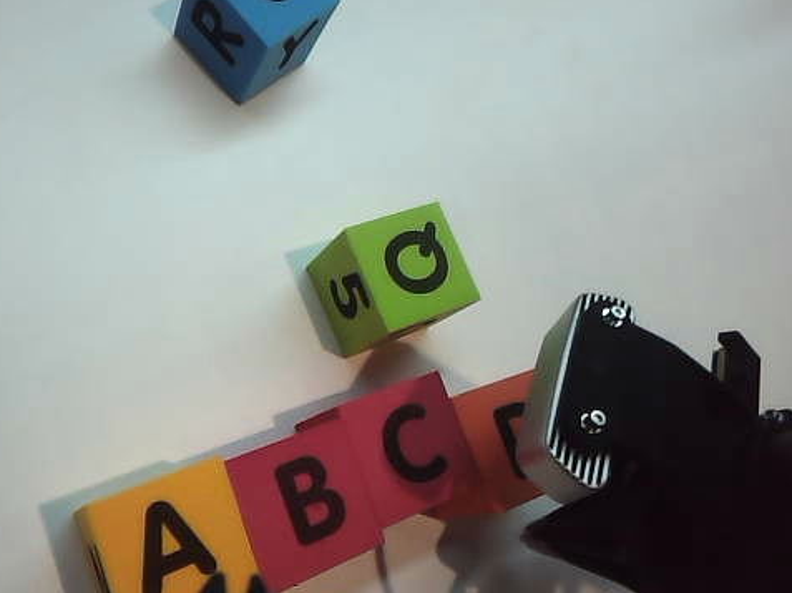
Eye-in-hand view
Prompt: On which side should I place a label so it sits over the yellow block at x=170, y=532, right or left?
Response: left

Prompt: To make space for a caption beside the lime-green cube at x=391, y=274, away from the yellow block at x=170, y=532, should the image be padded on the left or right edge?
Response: right

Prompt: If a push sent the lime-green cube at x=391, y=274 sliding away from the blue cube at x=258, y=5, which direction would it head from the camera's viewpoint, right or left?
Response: right

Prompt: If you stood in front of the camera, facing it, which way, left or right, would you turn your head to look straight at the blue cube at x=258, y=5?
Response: right

